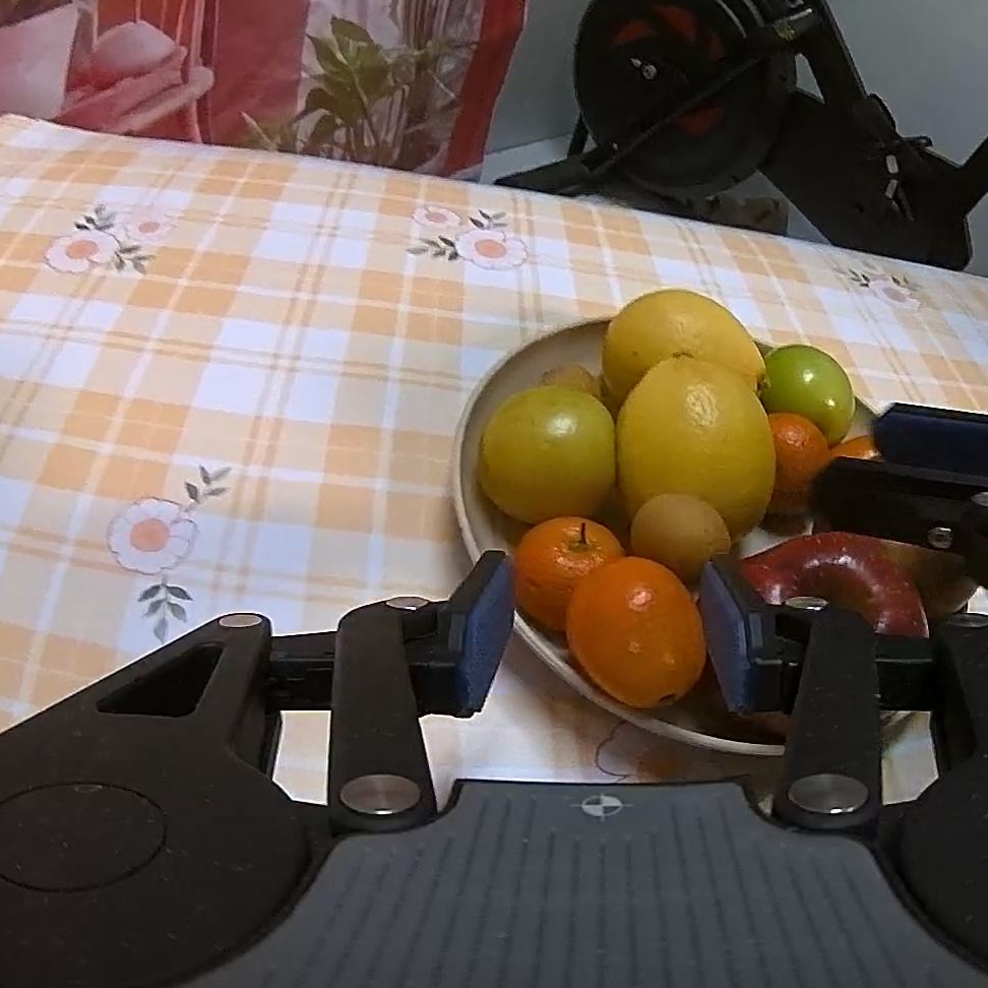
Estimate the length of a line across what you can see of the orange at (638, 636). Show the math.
True size ≈ 4.0 cm
Edges: (597, 568), (675, 697)
Apparent size = √((675 − 597)² + (697 − 568)²) = 151 px
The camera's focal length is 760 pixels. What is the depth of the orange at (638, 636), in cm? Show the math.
Depth = focal length × true size / apparent size = 760 × 4.0 / 151 = 20.1 cm
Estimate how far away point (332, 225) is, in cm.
36.9
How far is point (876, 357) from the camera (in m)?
0.41
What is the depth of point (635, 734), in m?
0.21
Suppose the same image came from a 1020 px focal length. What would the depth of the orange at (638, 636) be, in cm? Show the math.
Depth = focal length × true size / apparent size = 1020 × 4.0 / 151 = 27.0 cm
